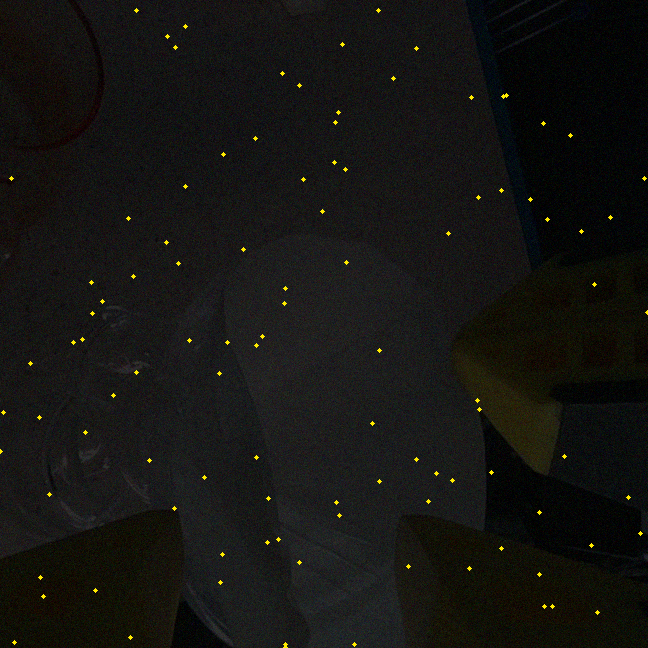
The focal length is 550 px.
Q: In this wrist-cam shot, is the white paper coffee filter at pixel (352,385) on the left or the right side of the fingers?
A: Right
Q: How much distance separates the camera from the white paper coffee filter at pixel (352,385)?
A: 6.5 inches
